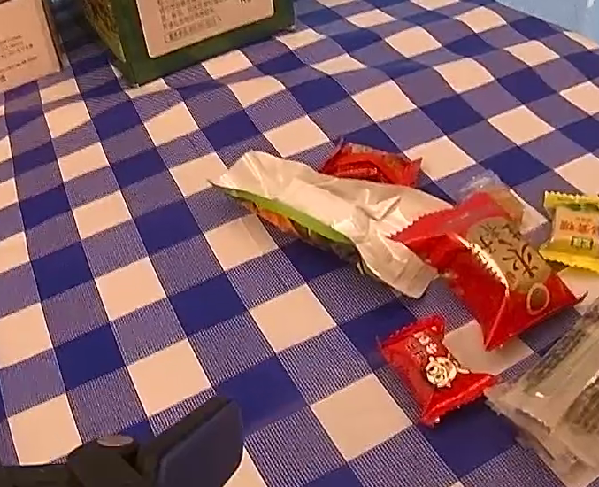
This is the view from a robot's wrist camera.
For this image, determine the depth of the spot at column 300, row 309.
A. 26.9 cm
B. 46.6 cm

A

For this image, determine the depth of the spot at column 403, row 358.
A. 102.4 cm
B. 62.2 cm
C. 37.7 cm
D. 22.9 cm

D

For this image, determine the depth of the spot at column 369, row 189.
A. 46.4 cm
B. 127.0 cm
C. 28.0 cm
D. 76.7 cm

C

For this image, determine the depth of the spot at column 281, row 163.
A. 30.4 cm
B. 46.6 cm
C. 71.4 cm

A

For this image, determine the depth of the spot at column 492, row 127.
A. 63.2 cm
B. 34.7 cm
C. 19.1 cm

B

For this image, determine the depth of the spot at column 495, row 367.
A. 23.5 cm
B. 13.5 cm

A

